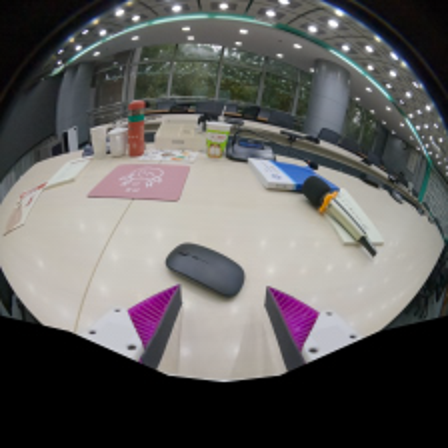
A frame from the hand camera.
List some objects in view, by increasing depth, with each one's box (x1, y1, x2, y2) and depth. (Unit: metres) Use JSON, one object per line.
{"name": "black computer mouse", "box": [166, 244, 244, 296], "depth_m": 0.225}
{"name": "black microphone", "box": [302, 176, 376, 256], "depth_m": 0.399}
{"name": "pink mouse pad", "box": [88, 164, 190, 202], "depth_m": 0.421}
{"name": "white paper cup", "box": [90, 126, 108, 158], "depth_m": 0.487}
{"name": "blue and white book", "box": [248, 158, 340, 192], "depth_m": 0.499}
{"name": "white mug", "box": [108, 128, 128, 156], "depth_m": 0.508}
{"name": "green snack cup", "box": [206, 122, 232, 158], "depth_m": 0.536}
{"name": "red bottle", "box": [128, 100, 146, 156], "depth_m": 0.555}

